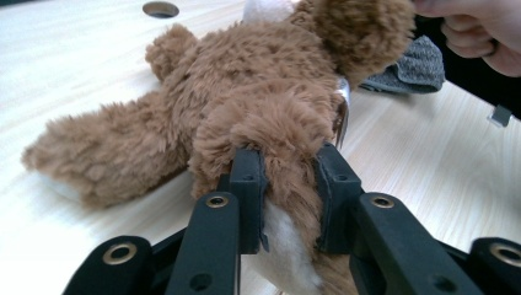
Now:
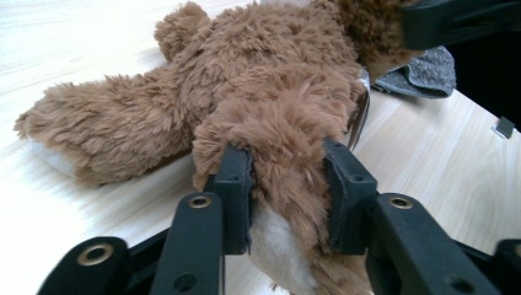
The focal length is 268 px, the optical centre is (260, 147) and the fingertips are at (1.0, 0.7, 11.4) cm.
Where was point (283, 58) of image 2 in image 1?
[263, 76]
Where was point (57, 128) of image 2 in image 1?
[60, 160]
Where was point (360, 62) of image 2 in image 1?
[339, 72]
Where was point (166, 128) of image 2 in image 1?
[161, 150]
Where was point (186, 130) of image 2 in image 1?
[180, 149]
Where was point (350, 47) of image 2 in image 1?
[327, 60]
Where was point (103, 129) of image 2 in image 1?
[103, 157]
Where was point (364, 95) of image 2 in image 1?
[343, 104]
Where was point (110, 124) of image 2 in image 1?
[109, 151]
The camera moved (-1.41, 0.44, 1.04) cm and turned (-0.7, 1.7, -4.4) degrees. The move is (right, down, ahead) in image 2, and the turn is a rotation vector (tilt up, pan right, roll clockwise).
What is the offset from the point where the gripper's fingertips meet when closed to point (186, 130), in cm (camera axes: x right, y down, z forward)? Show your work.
Same point in image 1: (180, 149)
Lens distortion: small
Corrected for the turn = (180, 149) rotated by (0.7, -1.7, 4.4) degrees = (171, 139)
Disparity in x = 171 - 186 = -15 px
Pixels from centre = 171 - 260 = -89 px
Depth = (focal length * move right - pixels from centre * move ahead) / disparity = (268 * (-1.41) - (-89) * 1.04) / (-15) = (-377.88 - (-92.56)) / (-15) = -285.32 / (-15) = 19.0 cm
Right of the camera = (x - centre x) * depth / focal length = (186 - 260) * 19.0 / 268 = -5.2 cm
Down from the camera = (y - centre y) * depth / focal length = (130 - 147) * 19.0 / 268 = -1.2 cm
Offset = (right, down, depth) - fingertips = (-5.2, -1.2, 19.0) - (1.0, 0.7, 11.4) = (-6.2, -1.9, 7.6) cm
If I closed now, would that point be between the fingertips? no
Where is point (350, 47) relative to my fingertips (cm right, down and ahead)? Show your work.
Same point in image 1: (327, 60)
Lens distortion: small
Corrected for the turn = (327, 60) rotated by (0.7, -1.7, 4.4) degrees = (325, 62)
Disparity in x = 325 - 350 = -25 px
Pixels from centre = 325 - 260 = 65 px
Depth = (focal length * move right - pixels from centre * move ahead) / disparity = (268 * (-1.41) - 65 * 1.04) / (-25) = (-377.88 - 67.6) / (-25) = -445.48 / (-25) = 17.8 cm
Right of the camera = (x - centre x) * depth / focal length = (350 - 260) * 17.8 / 268 = 6.0 cm
Down from the camera = (y - centre y) * depth / focal length = (47 - 147) * 17.8 / 268 = -6.6 cm
Offset = (right, down, depth) - fingertips = (6.0, -6.6, 17.8) - (1.0, 0.7, 11.4) = (5.0, -7.3, 6.4) cm
If I closed now, would that point be between the fingertips? no
